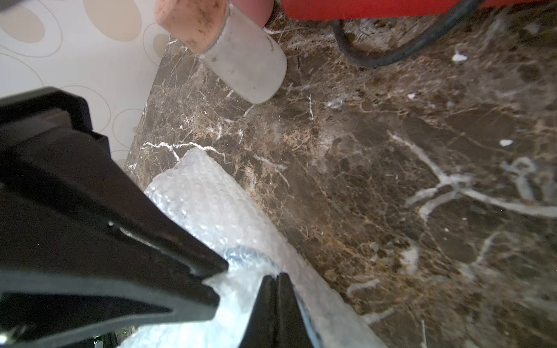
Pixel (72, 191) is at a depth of 7cm.
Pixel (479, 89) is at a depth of 12cm.
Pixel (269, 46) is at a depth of 19cm.
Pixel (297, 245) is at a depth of 17cm.
